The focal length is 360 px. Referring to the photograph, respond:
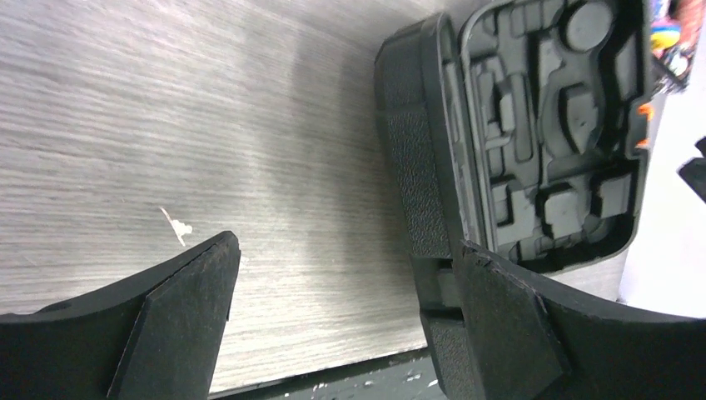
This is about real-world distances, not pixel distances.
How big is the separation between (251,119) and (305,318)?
137mm

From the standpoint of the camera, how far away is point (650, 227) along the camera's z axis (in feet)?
2.25

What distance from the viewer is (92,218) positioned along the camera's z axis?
16.5 cm

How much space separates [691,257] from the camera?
2.108ft

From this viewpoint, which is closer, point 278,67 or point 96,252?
point 96,252

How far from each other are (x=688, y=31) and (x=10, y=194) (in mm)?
774

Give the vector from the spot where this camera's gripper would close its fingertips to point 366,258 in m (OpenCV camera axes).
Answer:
(0.014, 0.025, 0.123)

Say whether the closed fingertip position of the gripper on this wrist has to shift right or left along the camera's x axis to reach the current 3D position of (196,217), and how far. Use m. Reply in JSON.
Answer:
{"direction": "left", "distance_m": 0.081}

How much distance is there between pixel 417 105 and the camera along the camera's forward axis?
0.577 feet

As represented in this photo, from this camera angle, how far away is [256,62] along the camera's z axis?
197mm

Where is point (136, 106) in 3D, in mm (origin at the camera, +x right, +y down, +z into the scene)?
(-102, -44, 167)

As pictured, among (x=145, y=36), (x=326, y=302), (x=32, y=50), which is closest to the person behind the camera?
(x=32, y=50)

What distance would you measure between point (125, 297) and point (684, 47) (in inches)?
29.32

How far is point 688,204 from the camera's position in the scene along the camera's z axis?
0.64 m

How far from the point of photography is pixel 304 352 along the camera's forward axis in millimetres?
253

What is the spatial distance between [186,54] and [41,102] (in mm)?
63

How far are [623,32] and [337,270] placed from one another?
27.9 centimetres

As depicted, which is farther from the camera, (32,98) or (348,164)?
(348,164)

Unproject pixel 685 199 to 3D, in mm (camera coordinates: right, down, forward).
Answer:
(605, -2, 647)

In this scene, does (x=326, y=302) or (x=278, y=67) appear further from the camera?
(x=326, y=302)

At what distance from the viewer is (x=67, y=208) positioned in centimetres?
15.9

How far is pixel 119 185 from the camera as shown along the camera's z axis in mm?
169

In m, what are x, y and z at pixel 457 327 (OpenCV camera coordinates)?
(0.058, 0.070, 0.198)

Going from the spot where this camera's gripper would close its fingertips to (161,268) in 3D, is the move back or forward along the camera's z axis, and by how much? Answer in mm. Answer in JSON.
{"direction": "back", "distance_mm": 48}

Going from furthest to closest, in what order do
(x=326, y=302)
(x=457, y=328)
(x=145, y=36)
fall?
(x=326, y=302)
(x=457, y=328)
(x=145, y=36)

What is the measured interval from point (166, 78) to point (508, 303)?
0.576 ft

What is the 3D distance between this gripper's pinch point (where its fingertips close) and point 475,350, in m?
0.06
